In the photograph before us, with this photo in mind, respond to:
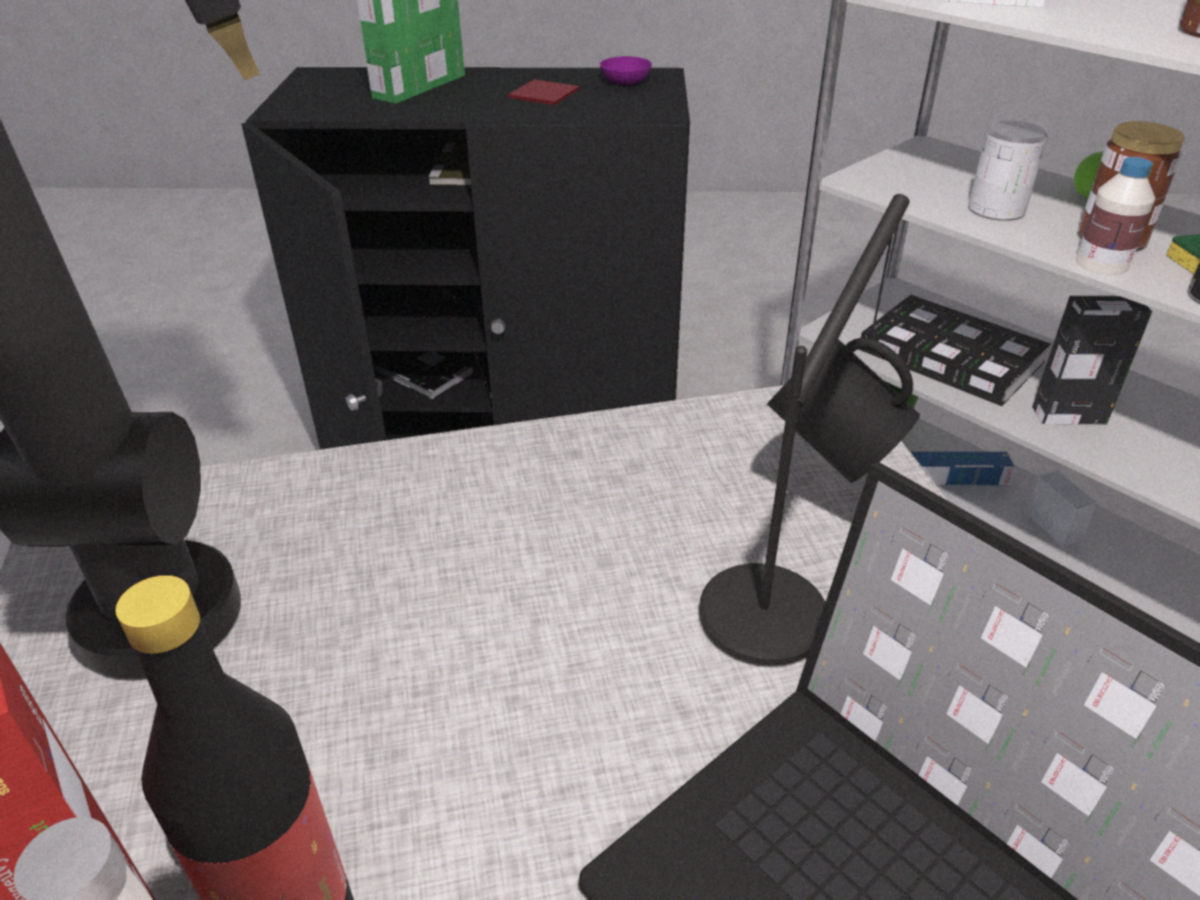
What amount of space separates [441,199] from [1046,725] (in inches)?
55.42

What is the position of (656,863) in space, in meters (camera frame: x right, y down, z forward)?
(0.037, 0.270, 0.617)

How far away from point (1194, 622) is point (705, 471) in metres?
0.882

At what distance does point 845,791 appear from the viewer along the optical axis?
655mm

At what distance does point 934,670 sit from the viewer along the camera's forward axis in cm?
62.4

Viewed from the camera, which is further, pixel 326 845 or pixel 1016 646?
pixel 1016 646

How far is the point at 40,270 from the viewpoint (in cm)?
57.1

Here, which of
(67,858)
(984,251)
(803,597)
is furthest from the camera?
(984,251)

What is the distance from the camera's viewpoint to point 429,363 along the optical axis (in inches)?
81.20

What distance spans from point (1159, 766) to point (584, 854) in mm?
353

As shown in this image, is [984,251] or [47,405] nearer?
[47,405]

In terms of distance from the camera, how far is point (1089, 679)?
54.5 centimetres

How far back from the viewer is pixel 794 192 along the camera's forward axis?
321.2 centimetres

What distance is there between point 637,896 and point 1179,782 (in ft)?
1.055

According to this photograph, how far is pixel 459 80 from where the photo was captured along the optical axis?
177.5cm

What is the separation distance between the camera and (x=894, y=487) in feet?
2.006

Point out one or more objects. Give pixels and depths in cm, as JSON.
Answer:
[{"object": "mug", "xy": [854, 409], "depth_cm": 80.9}]

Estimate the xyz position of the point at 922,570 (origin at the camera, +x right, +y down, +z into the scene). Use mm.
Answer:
(208, 78, 611)
